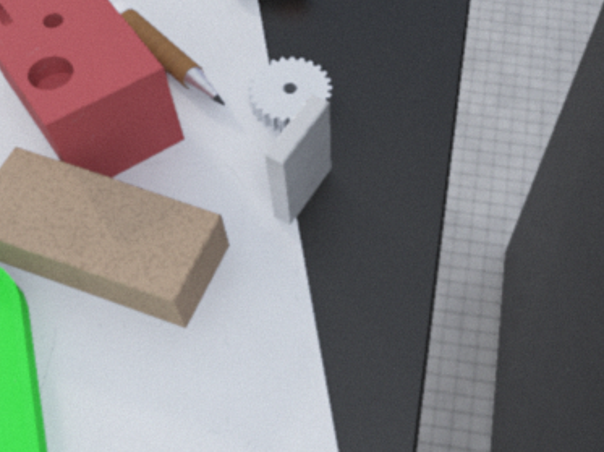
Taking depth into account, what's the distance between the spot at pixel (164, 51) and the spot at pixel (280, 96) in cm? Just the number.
7.1
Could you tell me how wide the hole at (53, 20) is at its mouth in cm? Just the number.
1.0
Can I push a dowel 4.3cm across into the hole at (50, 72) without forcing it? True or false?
False
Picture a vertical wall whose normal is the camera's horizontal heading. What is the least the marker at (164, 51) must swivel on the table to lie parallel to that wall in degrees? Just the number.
48
